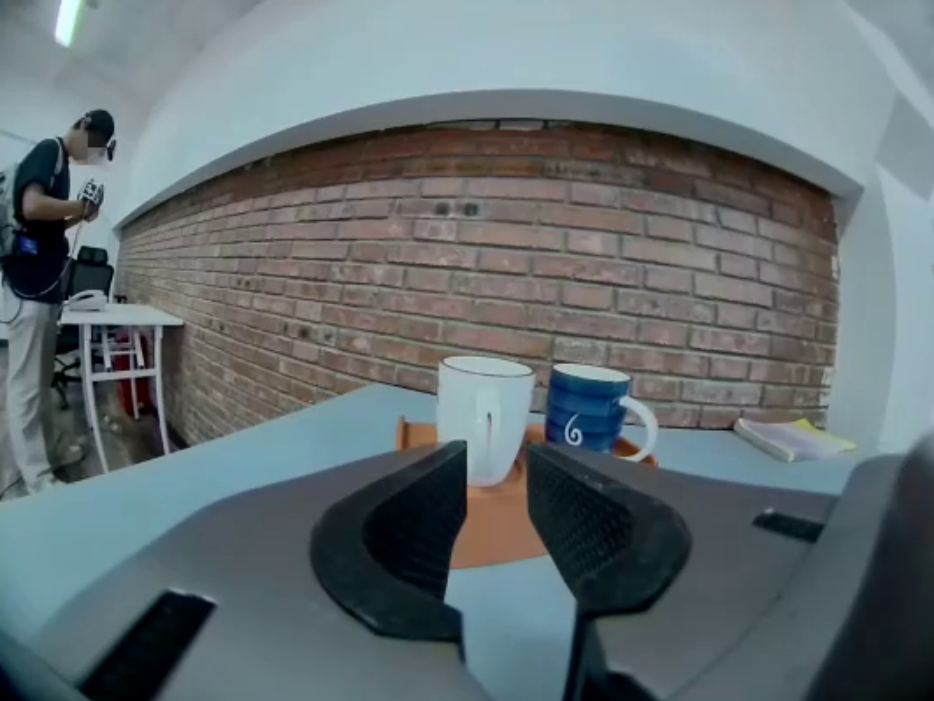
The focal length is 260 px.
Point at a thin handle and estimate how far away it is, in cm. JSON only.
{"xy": [632, 404], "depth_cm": 19.4}
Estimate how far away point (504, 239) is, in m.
0.57
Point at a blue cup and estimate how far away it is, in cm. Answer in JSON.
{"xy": [589, 403], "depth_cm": 20.2}
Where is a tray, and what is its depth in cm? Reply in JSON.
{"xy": [499, 533], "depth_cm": 16.8}
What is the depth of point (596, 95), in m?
0.41
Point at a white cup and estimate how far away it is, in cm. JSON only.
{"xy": [483, 396], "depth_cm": 16.3}
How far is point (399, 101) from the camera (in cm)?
48.4
